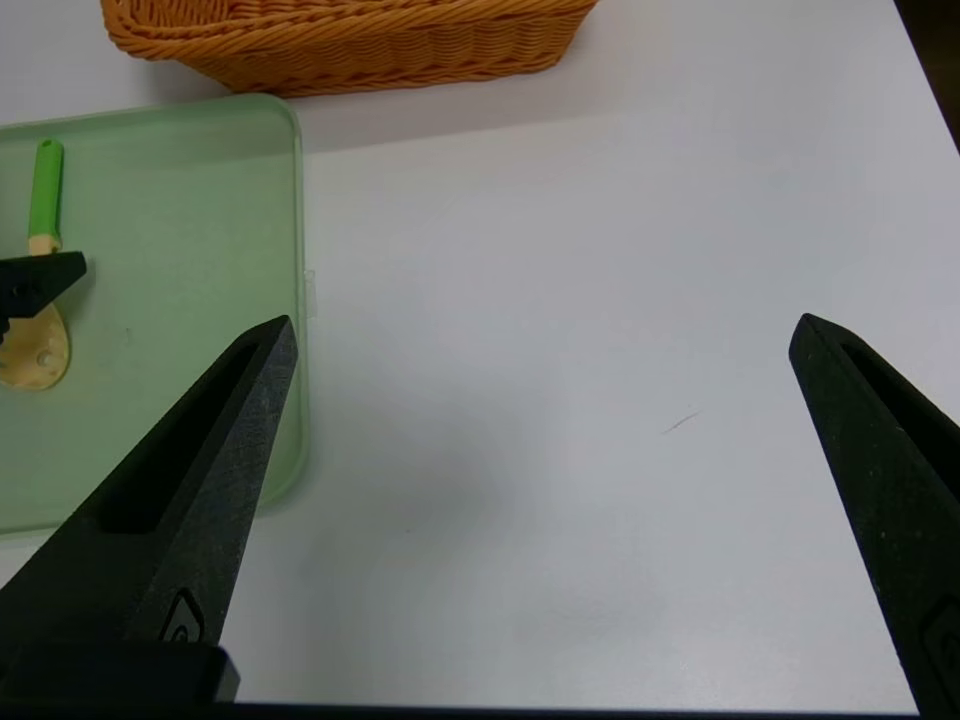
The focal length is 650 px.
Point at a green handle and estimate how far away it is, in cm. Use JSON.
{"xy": [46, 186], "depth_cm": 40.4}
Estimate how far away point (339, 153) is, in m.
0.417
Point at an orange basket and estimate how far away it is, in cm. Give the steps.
Location: (291, 48)
Edge pixels: (121, 48), (566, 48)
Size in pixels = 566 - 121 = 445 px
Actual size ≈ 25.5 cm
Distance from the camera = focal length · actual size / size in pixels = 650 · 25.5 / 445 = 37.2 cm
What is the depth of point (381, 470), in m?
0.347
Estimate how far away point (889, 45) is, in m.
0.427
